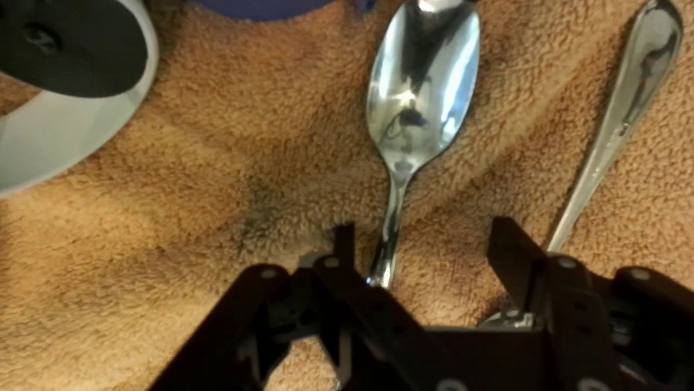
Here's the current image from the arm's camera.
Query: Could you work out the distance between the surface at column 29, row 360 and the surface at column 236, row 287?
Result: About 11.2 cm apart.
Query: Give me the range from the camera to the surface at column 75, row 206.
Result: I'd estimate 15.7 cm.
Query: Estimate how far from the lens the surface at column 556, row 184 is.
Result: The camera is 16.6 cm from the surface at column 556, row 184.
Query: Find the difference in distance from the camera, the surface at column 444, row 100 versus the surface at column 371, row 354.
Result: by 5.9 cm
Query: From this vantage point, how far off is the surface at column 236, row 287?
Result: The camera is 10.9 cm from the surface at column 236, row 287.
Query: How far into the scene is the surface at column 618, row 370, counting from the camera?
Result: 7.3 cm from the camera.
